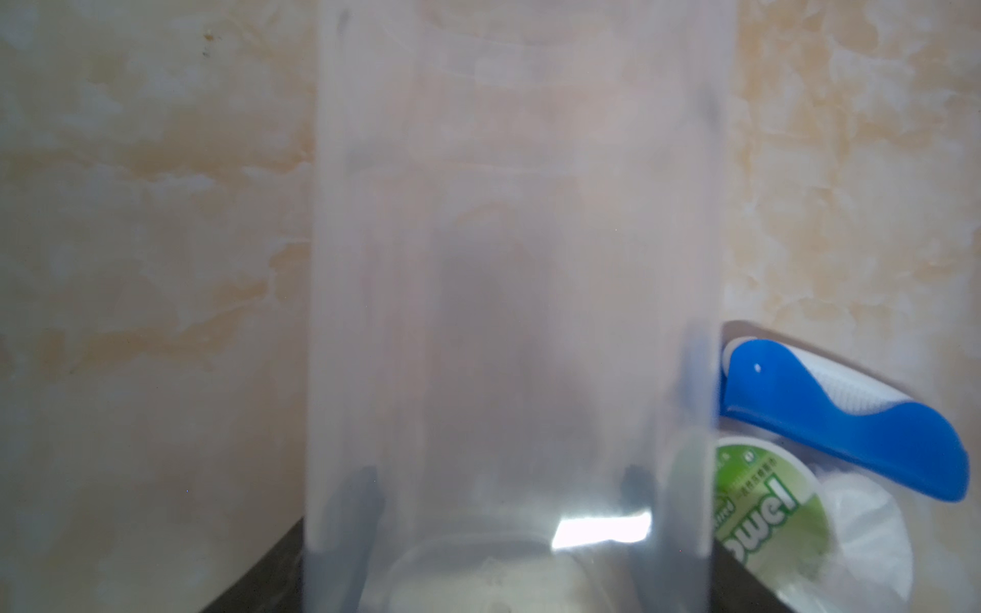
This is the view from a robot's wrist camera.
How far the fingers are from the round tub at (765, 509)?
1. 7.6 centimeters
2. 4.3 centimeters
1
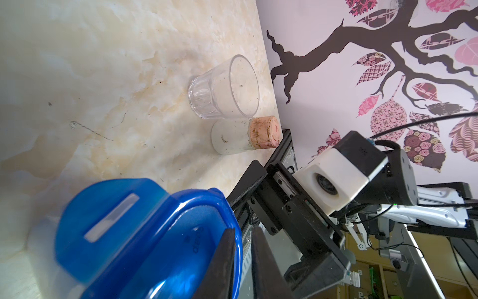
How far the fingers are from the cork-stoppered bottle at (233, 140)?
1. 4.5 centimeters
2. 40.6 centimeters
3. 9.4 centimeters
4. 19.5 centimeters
4
